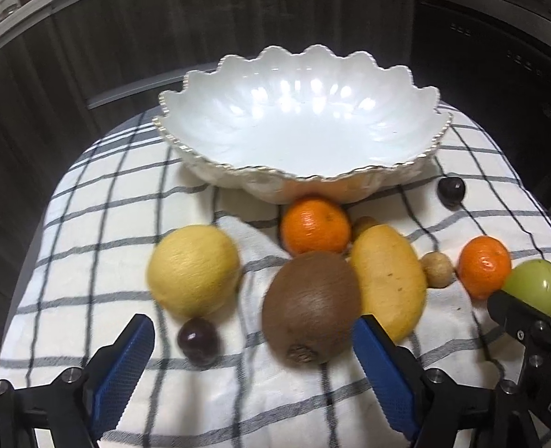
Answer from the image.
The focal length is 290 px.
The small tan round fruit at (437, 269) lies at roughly 17 cm from the camera.
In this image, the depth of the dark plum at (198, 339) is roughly 14 cm.
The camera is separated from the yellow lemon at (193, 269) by 14 cm.
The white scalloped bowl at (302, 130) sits 31 cm from the camera.
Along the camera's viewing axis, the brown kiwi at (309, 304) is 13 cm out.
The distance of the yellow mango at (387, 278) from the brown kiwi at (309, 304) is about 5 cm.
